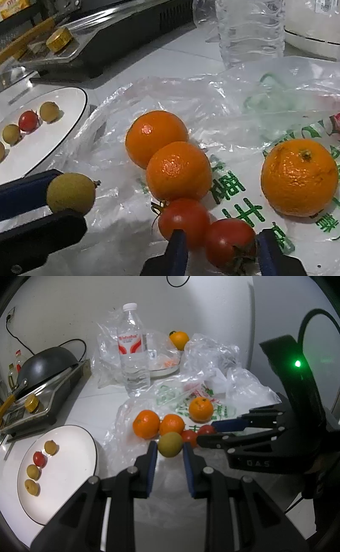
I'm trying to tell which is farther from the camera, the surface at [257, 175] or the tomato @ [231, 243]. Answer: The surface at [257, 175].
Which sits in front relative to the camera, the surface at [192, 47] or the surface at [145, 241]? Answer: The surface at [145, 241].
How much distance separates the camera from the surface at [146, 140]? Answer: 6.5 inches.
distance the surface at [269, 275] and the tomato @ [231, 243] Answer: 1.2 inches.
